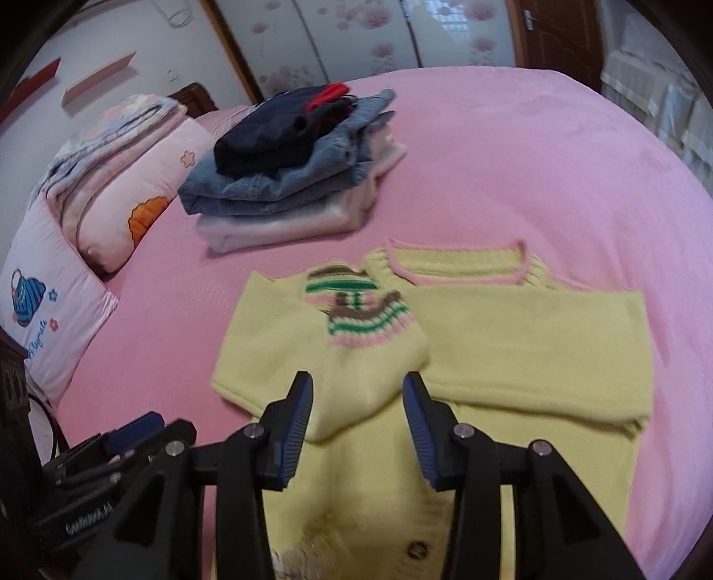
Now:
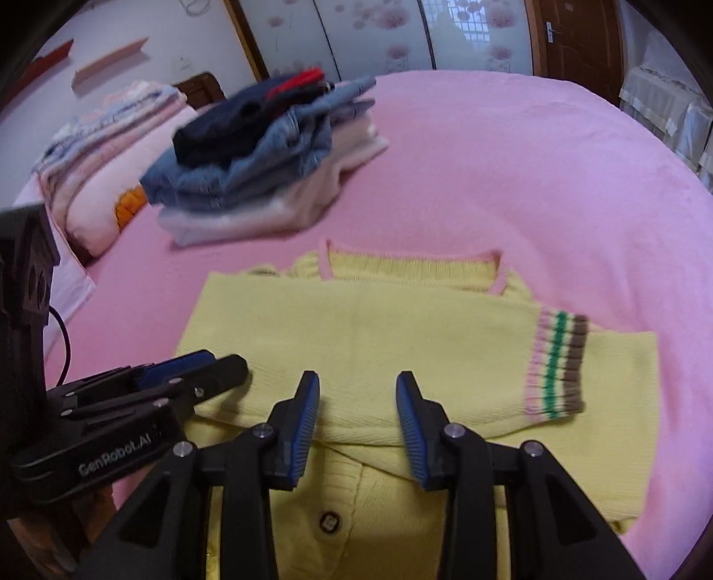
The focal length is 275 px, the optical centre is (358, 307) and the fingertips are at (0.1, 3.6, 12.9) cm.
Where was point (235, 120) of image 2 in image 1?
[286, 133]
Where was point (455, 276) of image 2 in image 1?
[494, 261]
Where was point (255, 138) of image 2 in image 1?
[307, 150]
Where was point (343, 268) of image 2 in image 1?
[408, 261]
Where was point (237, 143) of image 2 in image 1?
[284, 154]
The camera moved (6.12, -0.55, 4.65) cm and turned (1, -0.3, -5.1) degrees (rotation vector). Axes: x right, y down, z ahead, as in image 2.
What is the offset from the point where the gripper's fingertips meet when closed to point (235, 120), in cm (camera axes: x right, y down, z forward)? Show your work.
Same point in image 1: (286, 133)
Lens distortion: too large to triangulate
Depth by eye: about 20.3 cm
Right of the camera: about -12.1 cm
Down from the camera: about -18.4 cm
Offset = (right, down, depth) - fingertips = (-12.1, -18.4, 20.3) - (0.1, 3.6, 12.9) = (-12.2, -22.0, 7.4) cm
Would closing now pinch that exact spot? no
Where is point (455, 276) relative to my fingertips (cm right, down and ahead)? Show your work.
Same point in image 1: (494, 261)
Lens distortion: too large to triangulate
Depth by eye: about 17.4 cm
Right of the camera: about 6.5 cm
Down from the camera: about -2.1 cm
Offset = (right, down, depth) - fingertips = (6.5, -2.1, 17.4) - (0.1, 3.6, 12.9) = (6.4, -5.7, 4.5) cm
Would closing now pinch that exact spot? no
